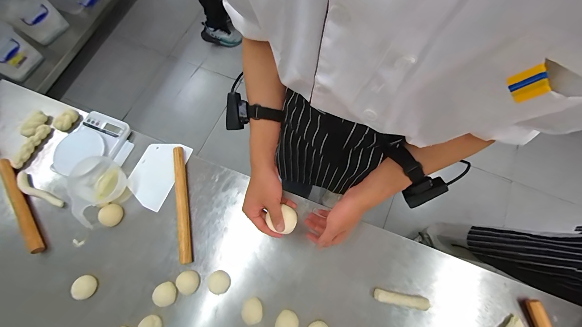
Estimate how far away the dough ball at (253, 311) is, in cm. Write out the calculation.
Opposite edges: (252, 297), (252, 325)
Actual size ~ 6.3 cm
Size in the image = 325 - 297 = 28 px
Focal length ~ 250 px
Distance from the camera = focal length * actual size / size in the image = 250 * 6.3 / 28 = 56.2 cm
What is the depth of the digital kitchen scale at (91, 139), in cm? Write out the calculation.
Opposite edges: (56, 146), (133, 146)
Actual size ~ 21.4 cm
Size in the image = 133 - 56 = 77 px
Distance from the camera = focal length * actual size / size in the image = 250 * 21.4 / 77 = 69.5 cm
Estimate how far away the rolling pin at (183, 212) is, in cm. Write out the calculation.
Opposite edges: (178, 146), (186, 264)
Actual size ~ 30.6 cm
Size in the image = sqrt((186 - 178)**2 + (264 - 146)**2) = 118 px
Distance from the camera = focal length * actual size / size in the image = 250 * 30.6 / 118 = 64.8 cm
